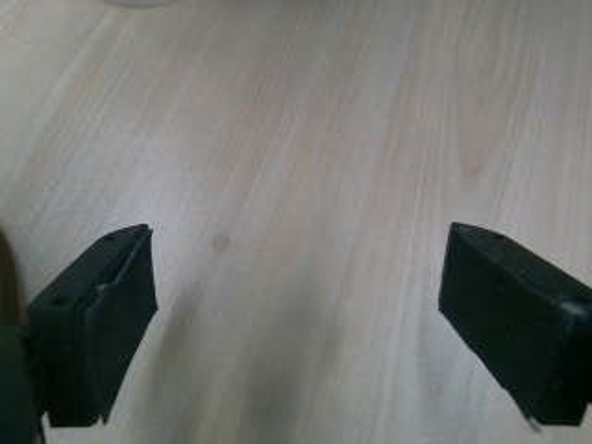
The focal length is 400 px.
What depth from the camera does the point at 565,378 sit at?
0.224 ft

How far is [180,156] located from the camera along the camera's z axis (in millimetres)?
141

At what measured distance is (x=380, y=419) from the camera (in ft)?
0.407

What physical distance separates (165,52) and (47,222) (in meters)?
0.080

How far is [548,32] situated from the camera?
0.199 m

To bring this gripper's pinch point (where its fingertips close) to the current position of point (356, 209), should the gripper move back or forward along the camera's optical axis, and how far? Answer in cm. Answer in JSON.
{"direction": "forward", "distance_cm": 3.3}

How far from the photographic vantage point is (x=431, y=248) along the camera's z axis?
0.484 feet

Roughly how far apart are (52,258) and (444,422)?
0.436 ft

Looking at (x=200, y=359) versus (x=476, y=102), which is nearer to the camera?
(x=200, y=359)

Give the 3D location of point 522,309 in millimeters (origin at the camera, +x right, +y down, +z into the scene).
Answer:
(39, 15, 74)

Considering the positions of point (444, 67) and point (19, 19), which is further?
point (444, 67)

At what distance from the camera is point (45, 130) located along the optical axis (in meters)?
0.135

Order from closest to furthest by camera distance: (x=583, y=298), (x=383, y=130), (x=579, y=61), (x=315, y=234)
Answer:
(x=583, y=298) < (x=315, y=234) < (x=383, y=130) < (x=579, y=61)

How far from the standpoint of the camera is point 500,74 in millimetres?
184

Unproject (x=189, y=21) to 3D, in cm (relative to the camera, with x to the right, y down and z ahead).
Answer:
(-4.4, -8.3, 16.3)

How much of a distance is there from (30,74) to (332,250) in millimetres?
129

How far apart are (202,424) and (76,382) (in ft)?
0.212

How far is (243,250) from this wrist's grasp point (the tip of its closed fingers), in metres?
0.026

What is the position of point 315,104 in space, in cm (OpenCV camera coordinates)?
(0.7, -4.6, 16.0)

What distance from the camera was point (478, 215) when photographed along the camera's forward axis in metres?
0.156

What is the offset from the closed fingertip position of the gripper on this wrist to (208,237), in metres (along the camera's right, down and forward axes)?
(-0.029, -0.002, 0.019)

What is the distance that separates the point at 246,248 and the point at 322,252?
0.085 ft

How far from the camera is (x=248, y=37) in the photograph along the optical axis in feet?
0.542

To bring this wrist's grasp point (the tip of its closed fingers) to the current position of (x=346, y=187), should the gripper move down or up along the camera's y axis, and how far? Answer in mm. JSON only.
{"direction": "up", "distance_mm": 20}

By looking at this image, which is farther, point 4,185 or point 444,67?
point 444,67

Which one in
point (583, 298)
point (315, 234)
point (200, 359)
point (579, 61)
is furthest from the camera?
point (579, 61)

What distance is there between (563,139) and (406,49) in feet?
0.247
